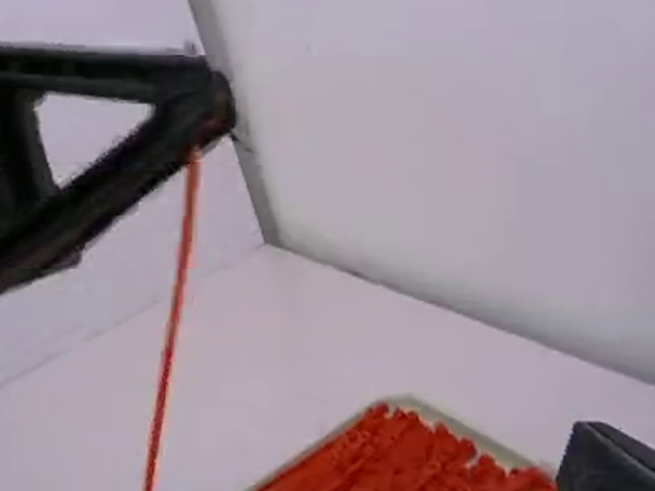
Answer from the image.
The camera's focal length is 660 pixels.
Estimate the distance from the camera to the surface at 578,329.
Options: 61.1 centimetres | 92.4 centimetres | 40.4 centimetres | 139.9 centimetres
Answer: 61.1 centimetres
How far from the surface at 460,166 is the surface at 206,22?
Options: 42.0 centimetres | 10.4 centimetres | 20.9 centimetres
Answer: 42.0 centimetres
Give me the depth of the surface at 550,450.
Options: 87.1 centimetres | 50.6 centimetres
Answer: 50.6 centimetres
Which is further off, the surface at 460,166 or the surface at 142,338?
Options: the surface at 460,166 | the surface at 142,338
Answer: the surface at 142,338
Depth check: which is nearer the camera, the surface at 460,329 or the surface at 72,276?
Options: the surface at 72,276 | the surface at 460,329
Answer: the surface at 460,329
